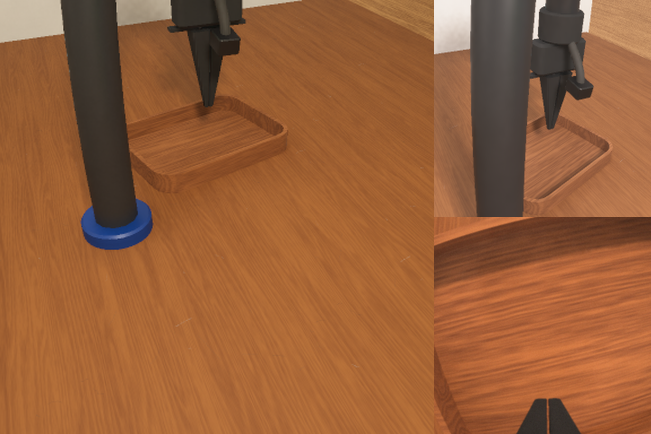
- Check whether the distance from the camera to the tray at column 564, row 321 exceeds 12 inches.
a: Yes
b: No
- b
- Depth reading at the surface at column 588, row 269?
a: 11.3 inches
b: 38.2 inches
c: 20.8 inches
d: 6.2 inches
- d
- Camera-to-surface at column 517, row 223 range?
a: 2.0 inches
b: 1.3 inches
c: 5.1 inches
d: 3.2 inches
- c
